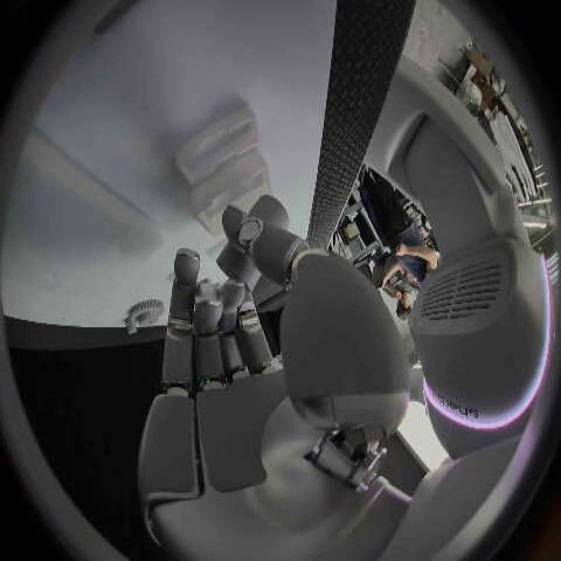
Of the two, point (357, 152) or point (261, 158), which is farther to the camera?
point (357, 152)

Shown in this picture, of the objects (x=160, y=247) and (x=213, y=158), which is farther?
(x=160, y=247)

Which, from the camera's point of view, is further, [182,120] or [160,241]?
[160,241]

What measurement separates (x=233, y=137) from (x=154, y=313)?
0.247 meters

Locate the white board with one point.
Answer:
[106,210]

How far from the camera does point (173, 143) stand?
7.3cm

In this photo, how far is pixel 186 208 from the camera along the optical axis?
0.394 ft

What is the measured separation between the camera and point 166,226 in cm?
12.2

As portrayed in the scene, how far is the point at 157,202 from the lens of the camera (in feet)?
0.323

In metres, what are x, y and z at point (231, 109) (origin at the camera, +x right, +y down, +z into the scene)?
(-0.028, -0.087, 0.075)

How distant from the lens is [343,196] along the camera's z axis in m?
0.268

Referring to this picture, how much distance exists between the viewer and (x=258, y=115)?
0.282ft

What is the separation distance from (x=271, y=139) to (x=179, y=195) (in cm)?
8.3

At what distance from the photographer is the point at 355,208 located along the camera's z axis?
129.3 centimetres

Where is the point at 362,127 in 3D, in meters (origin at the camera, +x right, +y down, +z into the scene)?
(0.101, -0.143, 0.134)

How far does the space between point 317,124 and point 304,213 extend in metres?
0.130

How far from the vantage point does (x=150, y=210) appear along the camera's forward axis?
99mm

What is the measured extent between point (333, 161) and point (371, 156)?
162 mm
